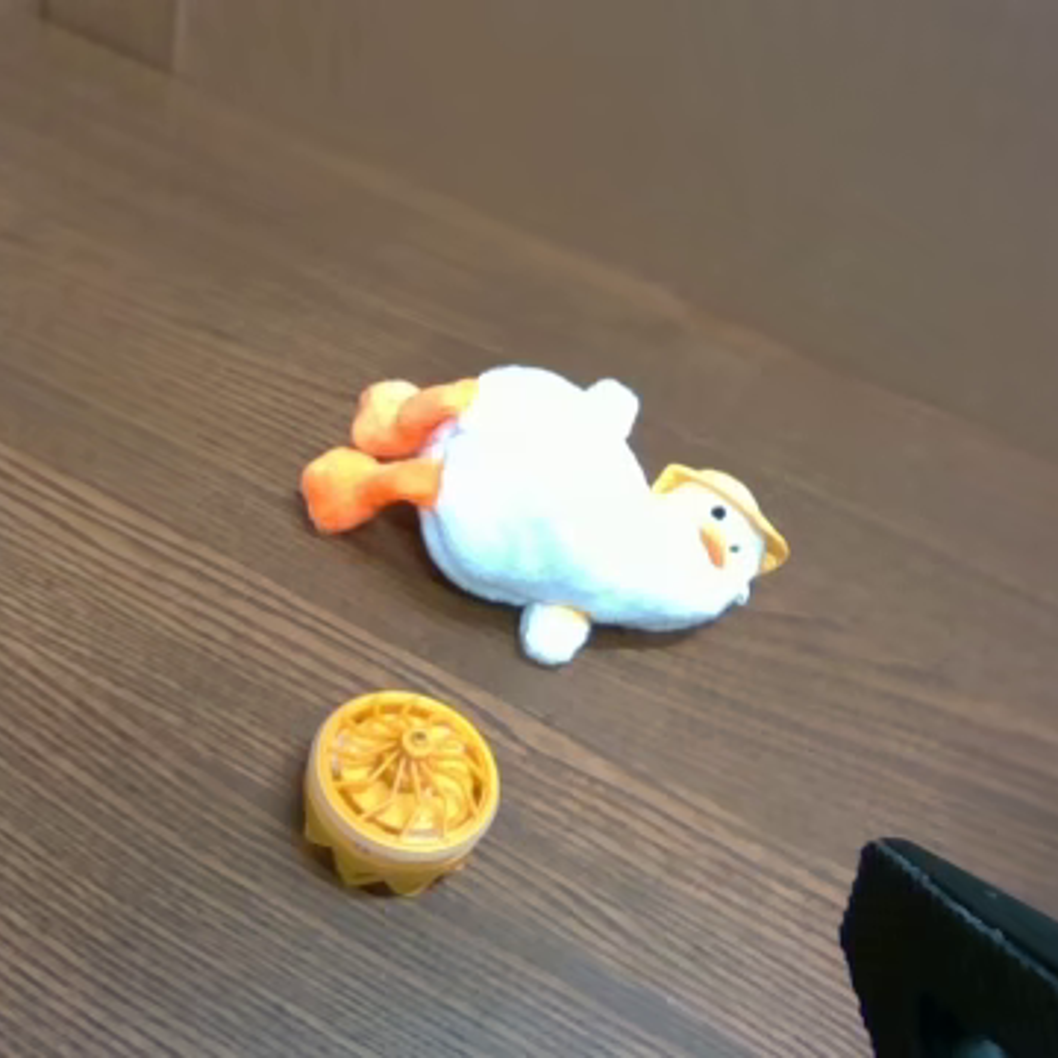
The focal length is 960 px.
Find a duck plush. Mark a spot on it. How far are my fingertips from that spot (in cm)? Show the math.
Where the fingertips would meet: at (378, 870), depth: about 9.5 cm
Duck plush: at (571, 542), depth: about 30.9 cm
Forward = object depth - fingertip depth = 30.9 - 9.5 = 21.4 cm
Right of the fingertips: about 6.0 cm
Down from the fingertips: about -3.1 cm
Straight-line distance = sqrt(forward^2 + right^2 + down^2) = sqrt(21.4^2 + 6.0^2 + (-3.1)^2) = 22.4 cm
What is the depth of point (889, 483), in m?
0.482
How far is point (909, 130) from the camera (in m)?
0.495
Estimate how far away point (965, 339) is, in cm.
53.7
